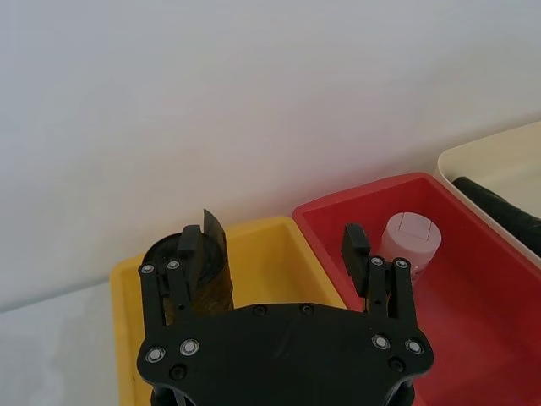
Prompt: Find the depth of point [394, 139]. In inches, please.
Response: 16.2 inches

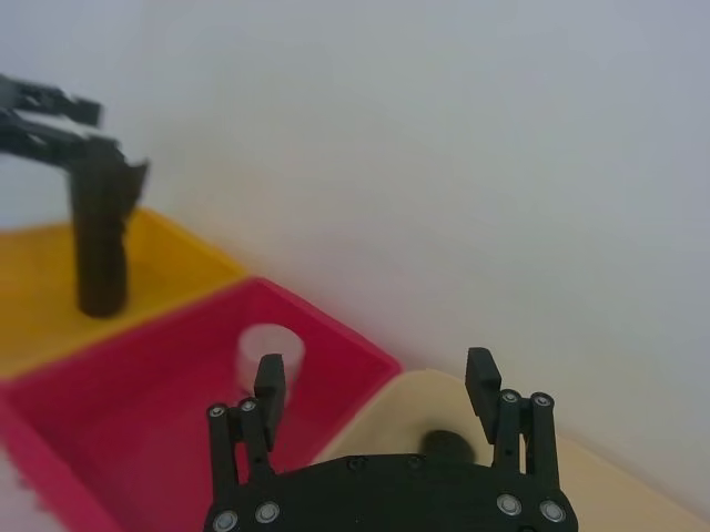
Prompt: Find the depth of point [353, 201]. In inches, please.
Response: 15.9 inches

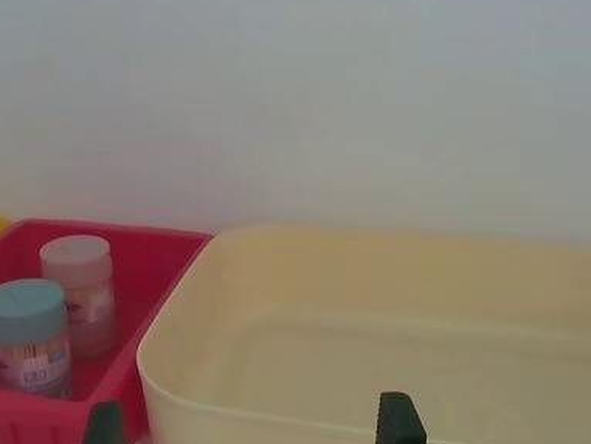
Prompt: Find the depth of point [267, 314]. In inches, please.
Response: 19.6 inches

